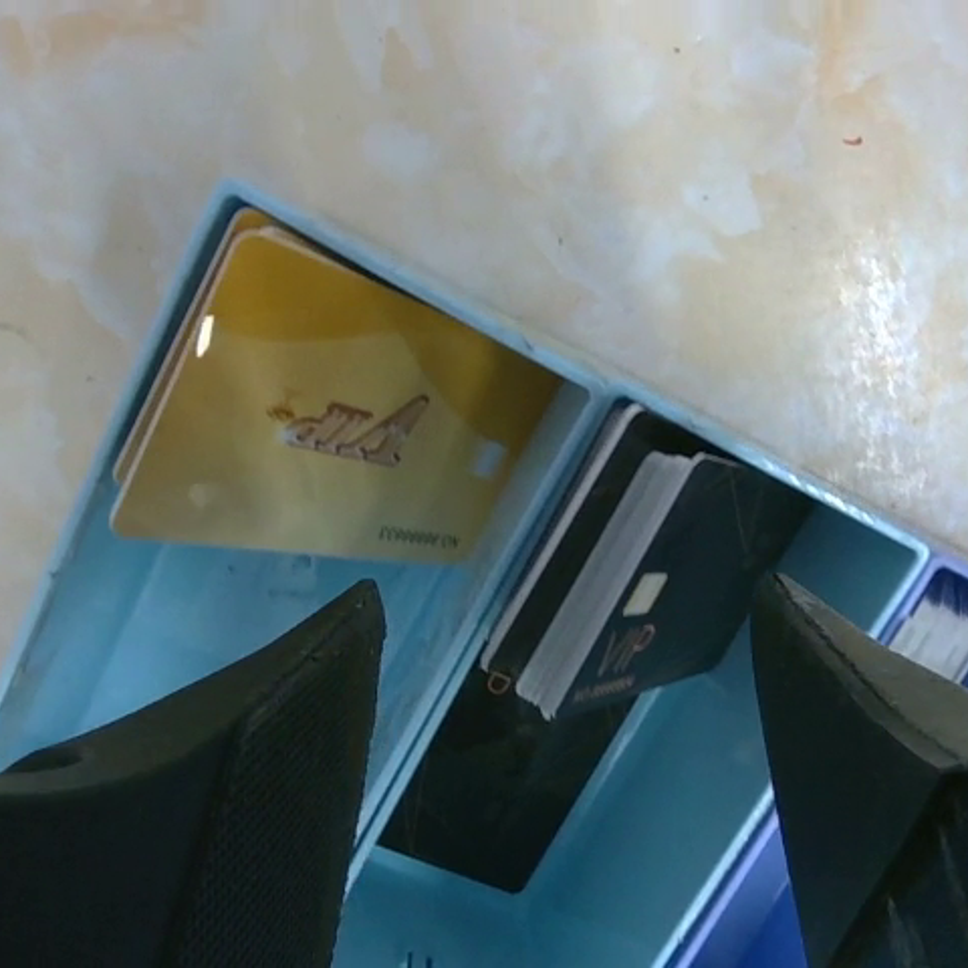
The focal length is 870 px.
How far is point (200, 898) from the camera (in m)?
0.075
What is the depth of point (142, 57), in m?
0.198
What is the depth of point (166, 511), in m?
0.143
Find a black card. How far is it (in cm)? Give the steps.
Location: (733, 519)
Edges: (633, 695), (760, 472)
Apparent span = √((760 - 633)² + (695 - 472)²) = 257 px
Physical span ≈ 5.3 cm
Depth = focal length · physical span / apparent span = 870 · 5.3 / 257 = 17.9 cm
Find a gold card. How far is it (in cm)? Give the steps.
Location: (347, 414)
Edges: (271, 549), (403, 294)
Apparent span = √((403 - 271)² + (549 - 294)²) = 287 px
Physical span ≈ 5.3 cm
Depth = focal length · physical span / apparent span = 870 · 5.3 / 287 = 16.1 cm
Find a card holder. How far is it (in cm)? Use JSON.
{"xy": [152, 610], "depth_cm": 22.8}
